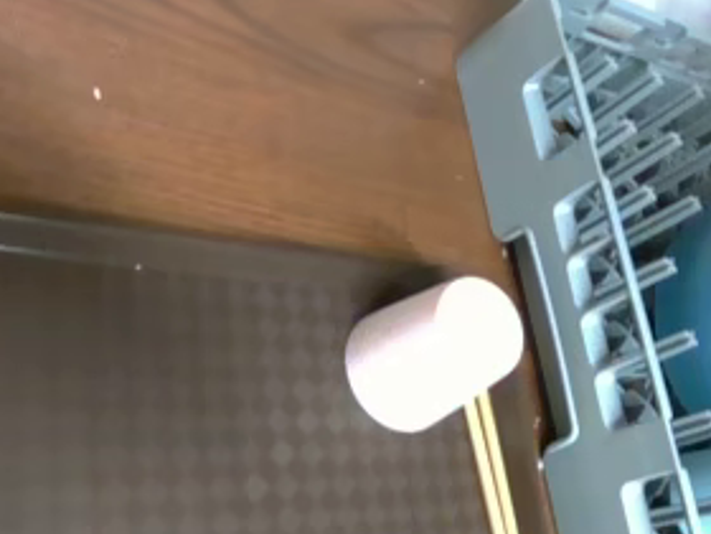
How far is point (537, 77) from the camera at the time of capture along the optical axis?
1.896 feet

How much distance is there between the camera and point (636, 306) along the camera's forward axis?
1.612 ft

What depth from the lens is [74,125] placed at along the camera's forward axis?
0.456 metres

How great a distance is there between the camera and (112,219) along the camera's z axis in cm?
44.4

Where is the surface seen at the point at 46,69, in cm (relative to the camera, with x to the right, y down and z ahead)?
(-16.3, -10.3, 46.1)

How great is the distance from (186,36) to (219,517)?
288 millimetres

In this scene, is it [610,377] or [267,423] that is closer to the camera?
[267,423]

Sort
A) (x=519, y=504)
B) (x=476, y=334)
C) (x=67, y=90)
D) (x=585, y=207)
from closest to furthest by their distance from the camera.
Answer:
(x=476, y=334) < (x=67, y=90) < (x=519, y=504) < (x=585, y=207)

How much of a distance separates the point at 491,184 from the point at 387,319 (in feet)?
0.593

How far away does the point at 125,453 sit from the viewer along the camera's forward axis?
395mm

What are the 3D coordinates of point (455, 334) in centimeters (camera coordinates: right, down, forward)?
(5.2, 3.5, 42.3)

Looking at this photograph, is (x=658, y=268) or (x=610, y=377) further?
(x=658, y=268)

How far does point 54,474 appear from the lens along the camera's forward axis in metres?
0.376

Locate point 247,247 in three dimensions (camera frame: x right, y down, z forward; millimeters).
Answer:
(-60, -10, 477)

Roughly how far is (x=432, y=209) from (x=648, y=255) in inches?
7.25

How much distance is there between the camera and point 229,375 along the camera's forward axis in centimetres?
44.1

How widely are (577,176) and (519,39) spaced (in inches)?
4.78

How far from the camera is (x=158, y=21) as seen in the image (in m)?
0.513

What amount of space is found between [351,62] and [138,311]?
25.4 centimetres

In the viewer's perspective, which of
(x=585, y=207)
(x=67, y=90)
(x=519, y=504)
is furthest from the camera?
(x=585, y=207)

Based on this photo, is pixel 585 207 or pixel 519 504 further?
pixel 585 207

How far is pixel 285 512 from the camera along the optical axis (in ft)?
1.393

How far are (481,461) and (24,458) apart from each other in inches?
10.26
